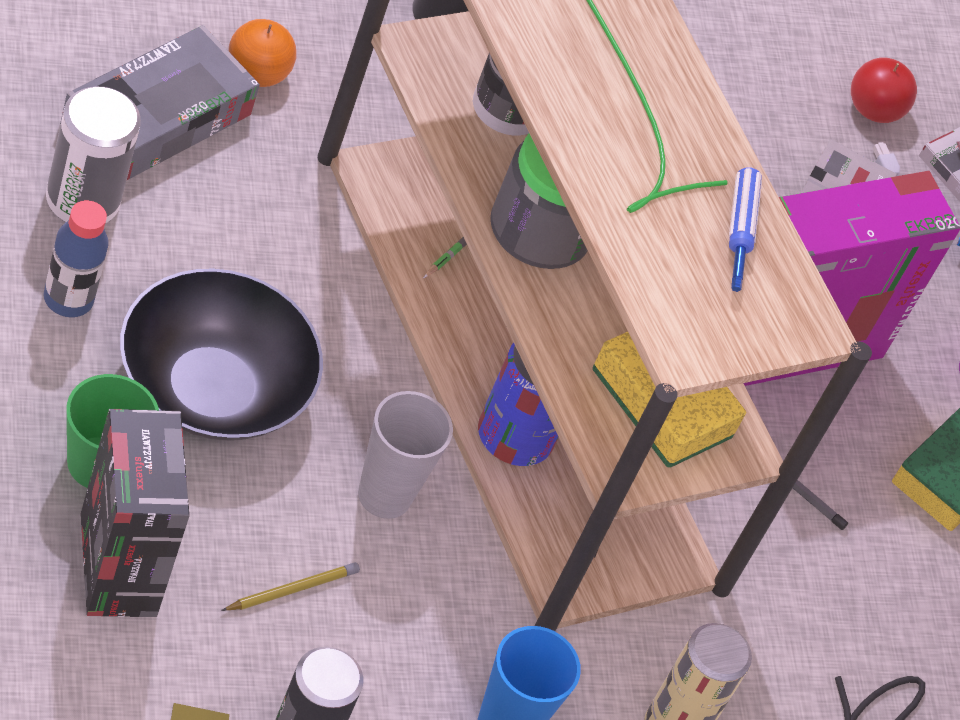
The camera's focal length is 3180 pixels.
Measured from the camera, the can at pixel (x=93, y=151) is 9ft away.
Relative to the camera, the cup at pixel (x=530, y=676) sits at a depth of 8ft.
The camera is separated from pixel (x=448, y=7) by 10ft.
